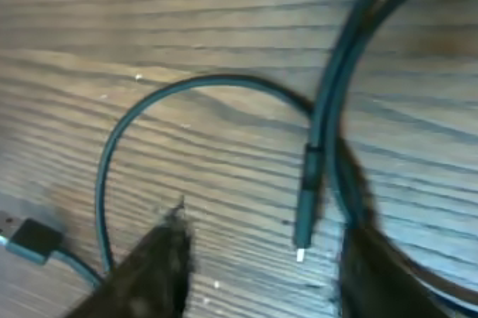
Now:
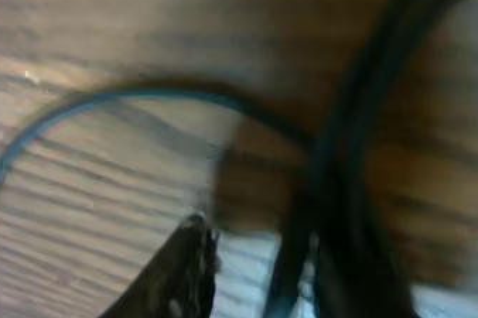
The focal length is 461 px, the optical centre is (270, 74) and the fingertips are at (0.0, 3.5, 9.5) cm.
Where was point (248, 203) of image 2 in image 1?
[277, 152]
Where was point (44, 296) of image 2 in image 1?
[143, 221]
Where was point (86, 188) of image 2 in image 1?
[172, 146]
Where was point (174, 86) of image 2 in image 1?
[225, 79]
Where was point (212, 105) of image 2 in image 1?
[249, 90]
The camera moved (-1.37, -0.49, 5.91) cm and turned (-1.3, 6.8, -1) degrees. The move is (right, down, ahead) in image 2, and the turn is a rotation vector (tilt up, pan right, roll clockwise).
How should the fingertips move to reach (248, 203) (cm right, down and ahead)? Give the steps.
Same point in image 1: (277, 152)
Lens distortion: small
Corrected for the turn = (277, 152) rotated by (1.3, -6.8, 1) degrees = (221, 141)
Disparity in y = 141 - 203 = -62 px
Pixels from centre = 141 - 74 = 67 px
Depth = (focal length * move down - pixels from centre * move ahead) / disparity = (461 * (-0.49) - 67 * 5.91) / (-62) = (-225.89 - 395.97) / (-62) = -621.86 / (-62) = 10.0 cm
Right of the camera = (x - centre x) * depth / focal length = (248 - 270) * 10.0 / 461 = -0.5 cm
Down from the camera = (y - centre y) * depth / focal length = (203 - 74) * 10.0 / 461 = 2.8 cm
Offset = (right, down, depth) - fingertips = (-0.5, 2.8, 10.0) - (0.0, 3.5, 9.5) = (-0.5, -0.7, 0.5) cm
Between the fingers? maybe
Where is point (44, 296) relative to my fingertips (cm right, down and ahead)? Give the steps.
Same point in image 1: (143, 221)
Lens distortion: small
Corrected for the turn = (143, 221) rotated by (1.3, -6.8, 1) degrees = (80, 213)
Disparity in y = 213 - 296 = -83 px
Pixels from centre = 213 - 74 = 139 px
Depth = (focal length * move down - pixels from centre * move ahead) / disparity = (461 * (-0.49) - 139 * 5.91) / (-83) = (-225.89 - 821.49) / (-83) = -1047.38 / (-83) = 12.6 cm
Right of the camera = (x - centre x) * depth / focal length = (44 - 270) * 12.6 / 461 = -6.2 cm
Down from the camera = (y - centre y) * depth / focal length = (296 - 74) * 12.6 / 461 = 6.1 cm
Offset = (right, down, depth) - fingertips = (-6.2, 6.1, 12.6) - (0.0, 3.5, 9.5) = (-6.2, 2.6, 3.1) cm
Between the fingers? no
